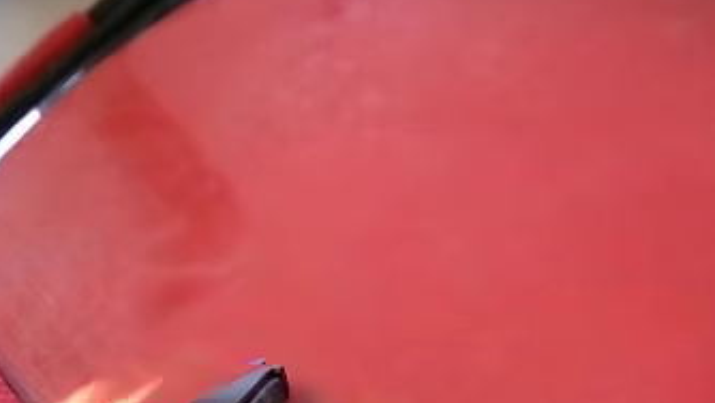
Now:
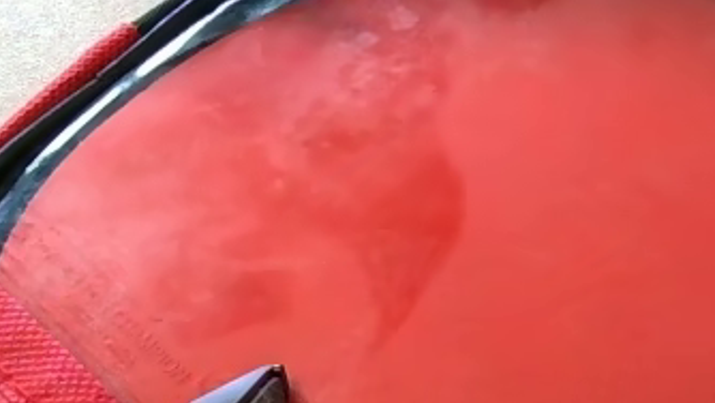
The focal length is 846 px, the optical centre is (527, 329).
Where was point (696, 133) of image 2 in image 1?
[640, 116]
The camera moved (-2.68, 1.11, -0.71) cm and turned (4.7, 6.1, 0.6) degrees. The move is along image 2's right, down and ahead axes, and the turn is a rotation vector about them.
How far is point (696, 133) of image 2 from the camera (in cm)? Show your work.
In image 1: (640, 116)
Lens distortion: small
Corrected for the turn = (640, 116) rotated by (-4.7, -6.1, -0.6) degrees = (546, 189)
Disparity in x = 546 - 696 = -150 px
Pixels from centre = 546 - 527 = 19 px
Depth = (focal length · move right - pixels from centre · move ahead) / disparity = (846 · (-2.68) - 19 · (-0.71)) / (-150) = (-2267.28 - (-13.49)) / (-150) = -2253.79 / (-150) = 15.0 cm
